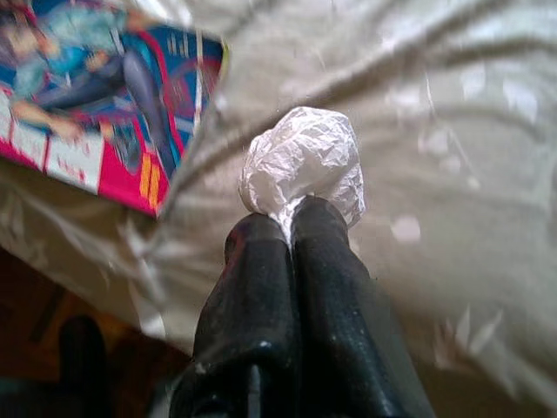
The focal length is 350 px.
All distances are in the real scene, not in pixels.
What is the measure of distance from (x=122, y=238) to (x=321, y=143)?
22.8 cm

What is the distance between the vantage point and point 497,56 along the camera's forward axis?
28.8 centimetres

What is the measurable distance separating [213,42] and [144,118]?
80 millimetres

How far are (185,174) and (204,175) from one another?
0.045 feet

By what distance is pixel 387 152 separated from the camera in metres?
0.278

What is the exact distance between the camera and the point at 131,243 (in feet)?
0.916

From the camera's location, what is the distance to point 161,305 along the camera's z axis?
29.0 cm

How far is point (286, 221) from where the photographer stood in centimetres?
8.8

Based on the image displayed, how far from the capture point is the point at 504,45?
11.36 inches

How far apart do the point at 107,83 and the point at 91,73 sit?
0.015 m

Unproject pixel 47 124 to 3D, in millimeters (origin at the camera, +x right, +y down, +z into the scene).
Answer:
(-176, -63, 267)

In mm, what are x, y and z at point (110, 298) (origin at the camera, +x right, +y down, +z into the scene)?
(-139, 77, 294)

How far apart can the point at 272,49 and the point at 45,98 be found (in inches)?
7.22

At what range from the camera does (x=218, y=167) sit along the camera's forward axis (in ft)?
0.895

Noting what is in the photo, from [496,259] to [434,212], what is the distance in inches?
2.33

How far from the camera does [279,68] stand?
285 millimetres

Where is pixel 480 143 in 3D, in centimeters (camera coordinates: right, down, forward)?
(16.6, -5.2, 27.8)

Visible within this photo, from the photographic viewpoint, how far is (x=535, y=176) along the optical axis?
275 millimetres
